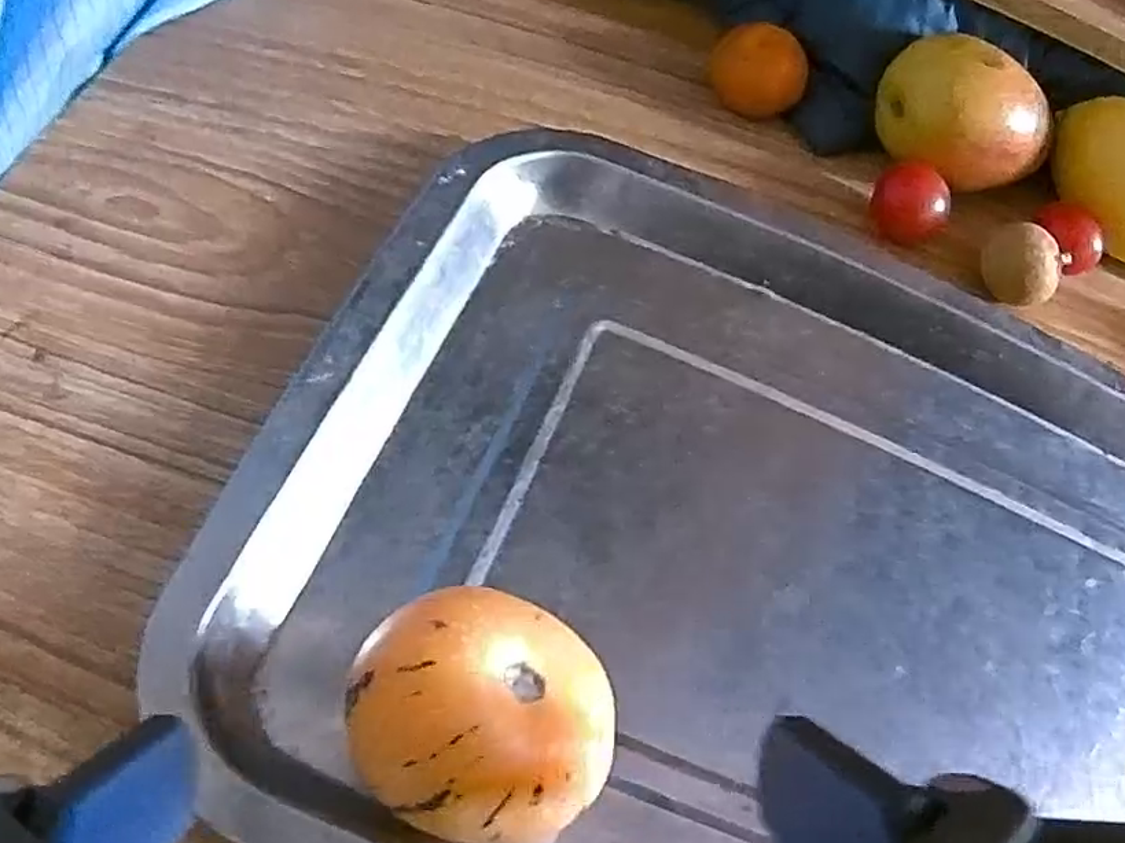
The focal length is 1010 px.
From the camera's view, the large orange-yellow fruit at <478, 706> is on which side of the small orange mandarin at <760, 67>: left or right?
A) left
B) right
A

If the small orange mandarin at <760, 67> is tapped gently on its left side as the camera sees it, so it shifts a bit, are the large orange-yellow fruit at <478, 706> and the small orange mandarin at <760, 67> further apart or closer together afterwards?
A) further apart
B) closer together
A

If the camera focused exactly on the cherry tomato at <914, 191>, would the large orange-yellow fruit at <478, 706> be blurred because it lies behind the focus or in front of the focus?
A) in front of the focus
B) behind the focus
A

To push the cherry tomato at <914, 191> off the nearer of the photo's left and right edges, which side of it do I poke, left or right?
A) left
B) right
A

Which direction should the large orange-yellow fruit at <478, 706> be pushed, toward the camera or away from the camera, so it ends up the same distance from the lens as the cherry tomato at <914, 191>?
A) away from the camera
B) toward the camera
A

